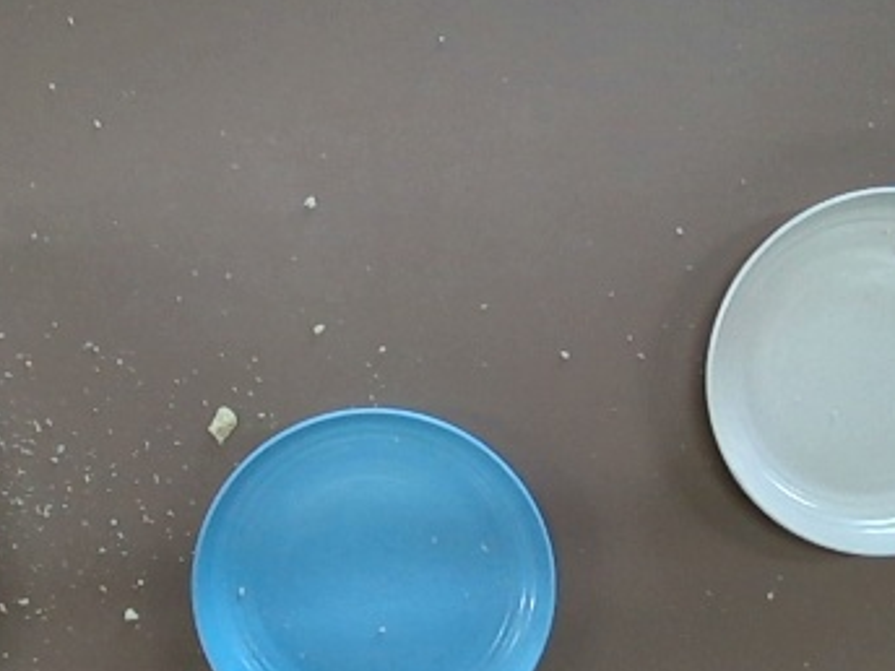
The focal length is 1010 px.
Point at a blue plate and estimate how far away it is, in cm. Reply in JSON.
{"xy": [373, 589], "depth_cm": 56.7}
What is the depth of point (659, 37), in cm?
54.5
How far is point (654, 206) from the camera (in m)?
0.552
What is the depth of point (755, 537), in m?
0.567
